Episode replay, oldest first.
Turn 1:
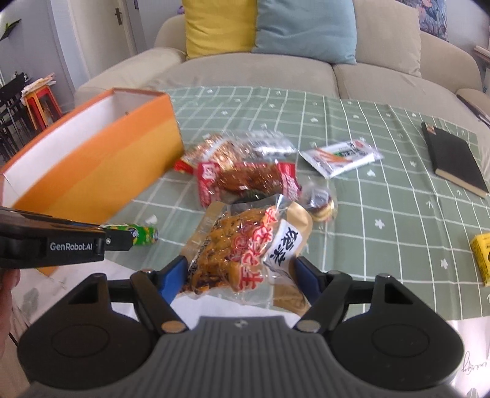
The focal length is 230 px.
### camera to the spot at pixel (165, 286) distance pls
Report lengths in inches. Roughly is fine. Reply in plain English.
The camera is 4 inches from the spot at pixel (165, 286).

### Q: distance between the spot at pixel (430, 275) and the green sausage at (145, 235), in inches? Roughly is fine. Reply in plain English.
Best guess: 13 inches.

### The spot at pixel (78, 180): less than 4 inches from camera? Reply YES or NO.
NO.

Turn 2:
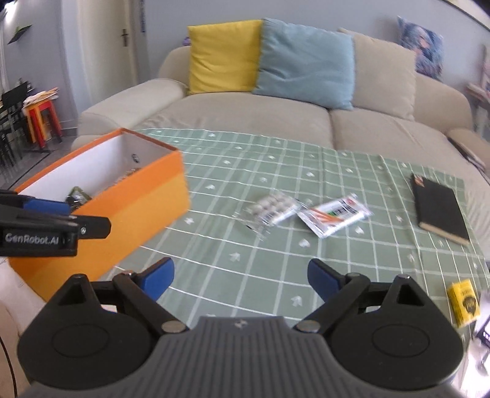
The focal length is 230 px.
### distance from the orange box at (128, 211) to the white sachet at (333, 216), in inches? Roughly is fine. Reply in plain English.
Roughly 13 inches in a straight line.

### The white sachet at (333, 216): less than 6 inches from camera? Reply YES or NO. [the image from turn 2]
NO.

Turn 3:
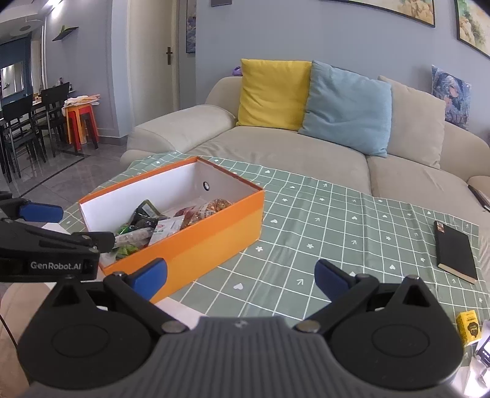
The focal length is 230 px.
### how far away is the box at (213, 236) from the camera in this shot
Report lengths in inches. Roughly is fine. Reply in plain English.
It's roughly 14 inches from the lens.

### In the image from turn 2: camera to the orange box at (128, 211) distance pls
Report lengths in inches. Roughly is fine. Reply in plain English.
The camera is 11 inches from the orange box at (128, 211).

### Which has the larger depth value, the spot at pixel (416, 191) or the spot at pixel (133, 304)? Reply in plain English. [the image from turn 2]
The spot at pixel (416, 191) is farther.

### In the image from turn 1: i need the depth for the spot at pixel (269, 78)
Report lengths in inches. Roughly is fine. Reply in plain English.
Close to 24 inches.

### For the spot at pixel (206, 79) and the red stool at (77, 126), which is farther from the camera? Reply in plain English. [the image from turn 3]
My answer is the red stool at (77, 126).

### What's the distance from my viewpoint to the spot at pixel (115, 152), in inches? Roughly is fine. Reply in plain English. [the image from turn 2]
It's roughly 17 inches from the lens.

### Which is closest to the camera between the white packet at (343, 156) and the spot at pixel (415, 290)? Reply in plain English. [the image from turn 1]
Looks like the spot at pixel (415, 290).

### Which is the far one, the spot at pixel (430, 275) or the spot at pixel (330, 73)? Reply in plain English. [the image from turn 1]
The spot at pixel (330, 73) is deeper.

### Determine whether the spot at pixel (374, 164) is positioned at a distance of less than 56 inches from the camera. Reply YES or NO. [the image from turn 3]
YES.

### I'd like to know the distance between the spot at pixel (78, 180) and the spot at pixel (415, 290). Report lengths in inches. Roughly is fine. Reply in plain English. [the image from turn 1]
Estimated: 16 inches.

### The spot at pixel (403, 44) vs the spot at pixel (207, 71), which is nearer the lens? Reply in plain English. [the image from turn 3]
The spot at pixel (403, 44) is closest.

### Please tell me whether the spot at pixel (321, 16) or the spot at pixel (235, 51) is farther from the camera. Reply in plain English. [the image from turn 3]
The spot at pixel (235, 51) is the more distant one.

